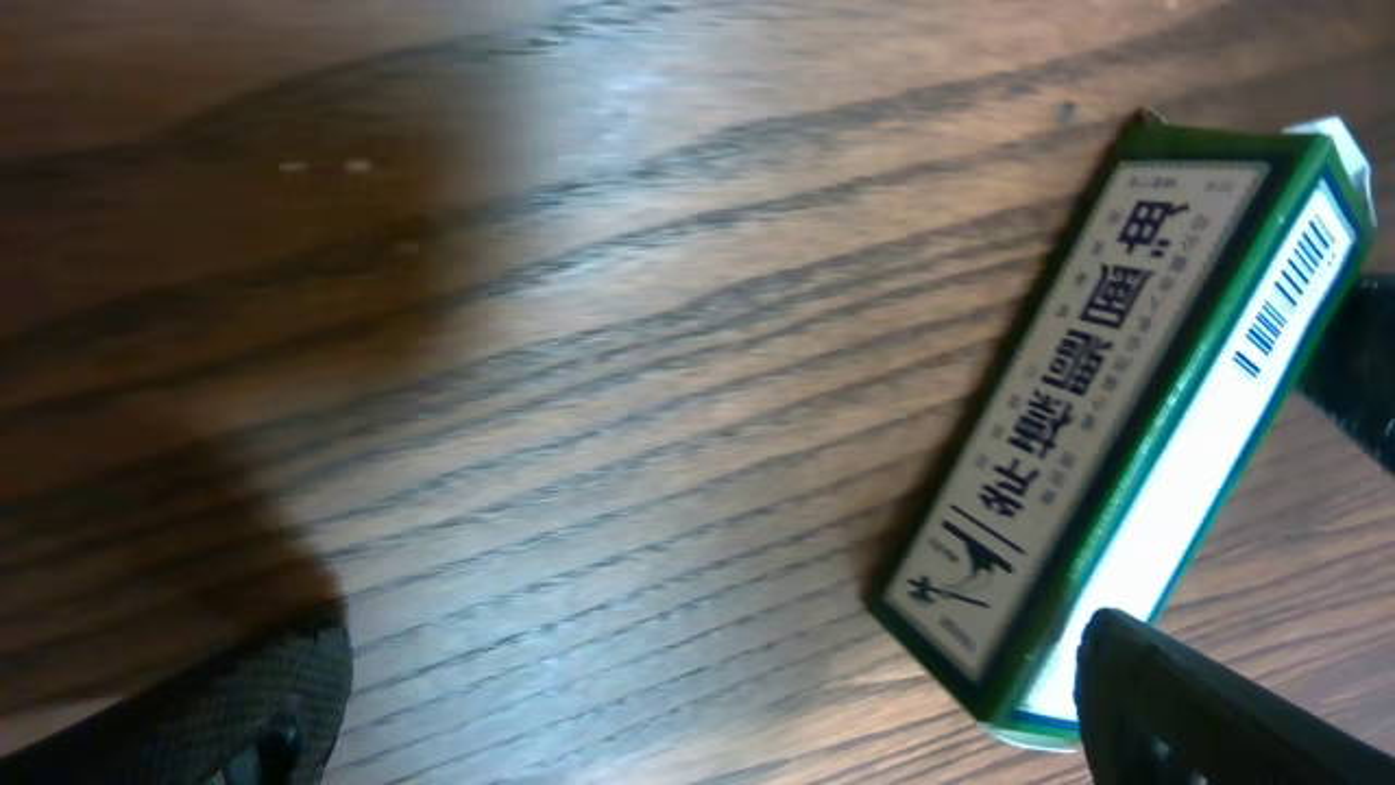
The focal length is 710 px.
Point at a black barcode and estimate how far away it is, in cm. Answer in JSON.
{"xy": [1315, 243], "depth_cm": 10.1}
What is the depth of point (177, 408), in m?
0.082
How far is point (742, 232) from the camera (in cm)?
10.0
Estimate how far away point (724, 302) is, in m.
0.102
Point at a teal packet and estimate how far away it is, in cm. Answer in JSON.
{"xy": [1212, 247], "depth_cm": 10.2}
